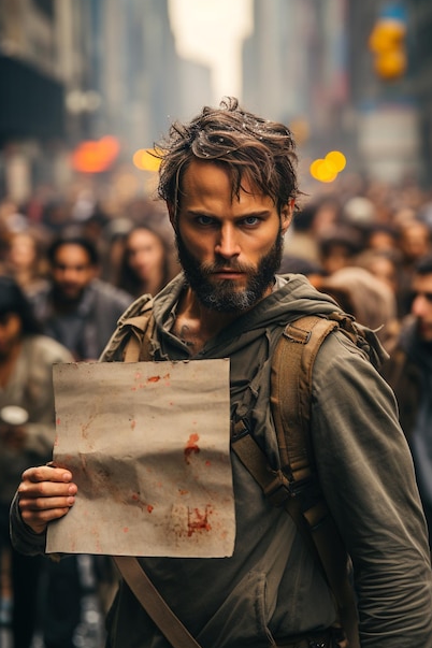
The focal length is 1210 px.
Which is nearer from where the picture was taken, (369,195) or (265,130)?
(265,130)

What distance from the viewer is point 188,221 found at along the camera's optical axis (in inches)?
110

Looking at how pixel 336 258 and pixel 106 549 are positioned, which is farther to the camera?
pixel 336 258

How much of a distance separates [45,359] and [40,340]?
0.42 feet

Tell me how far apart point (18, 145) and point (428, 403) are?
27.4 m

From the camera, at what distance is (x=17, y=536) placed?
9.45 feet

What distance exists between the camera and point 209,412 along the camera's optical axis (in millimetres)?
2651

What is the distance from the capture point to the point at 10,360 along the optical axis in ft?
20.3

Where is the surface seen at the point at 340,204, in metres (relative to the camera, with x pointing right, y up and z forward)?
(2.57, 2.47, 25.04)

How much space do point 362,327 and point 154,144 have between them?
736 mm

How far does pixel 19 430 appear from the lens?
588 centimetres

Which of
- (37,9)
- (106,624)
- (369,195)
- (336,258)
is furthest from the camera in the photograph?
(37,9)

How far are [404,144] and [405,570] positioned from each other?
207 ft

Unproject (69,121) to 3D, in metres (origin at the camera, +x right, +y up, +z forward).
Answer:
(-8.21, 11.31, 67.59)

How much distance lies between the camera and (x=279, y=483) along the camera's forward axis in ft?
8.71

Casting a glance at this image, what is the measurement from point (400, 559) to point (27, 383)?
378cm

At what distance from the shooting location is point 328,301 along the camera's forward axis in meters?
2.84

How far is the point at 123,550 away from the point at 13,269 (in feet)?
28.9

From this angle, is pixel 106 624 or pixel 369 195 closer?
pixel 106 624

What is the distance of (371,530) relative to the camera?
8.51 feet

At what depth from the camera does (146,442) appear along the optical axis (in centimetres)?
269

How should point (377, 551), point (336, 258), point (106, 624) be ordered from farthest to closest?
point (336, 258)
point (106, 624)
point (377, 551)

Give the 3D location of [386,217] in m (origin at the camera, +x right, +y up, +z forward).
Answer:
(2.94, 1.84, 20.87)
